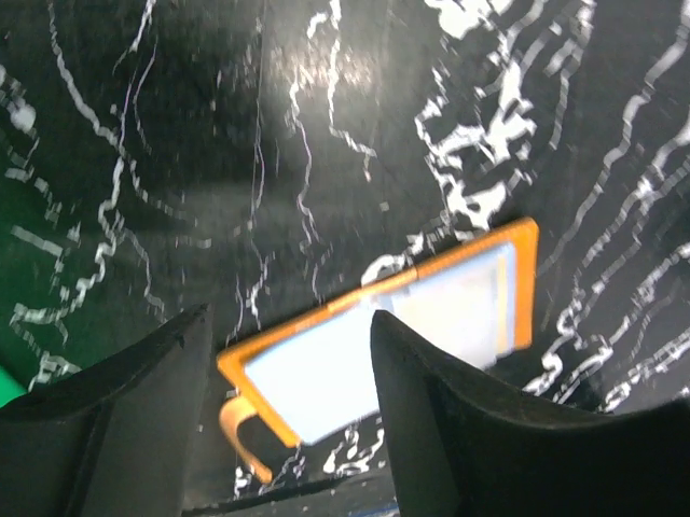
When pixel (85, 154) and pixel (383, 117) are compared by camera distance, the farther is pixel (383, 117).
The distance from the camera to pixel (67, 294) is 7 inches.
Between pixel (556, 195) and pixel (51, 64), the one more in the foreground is pixel (51, 64).
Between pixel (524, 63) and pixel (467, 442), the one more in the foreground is pixel (467, 442).
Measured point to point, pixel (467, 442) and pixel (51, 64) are 5 inches apart.
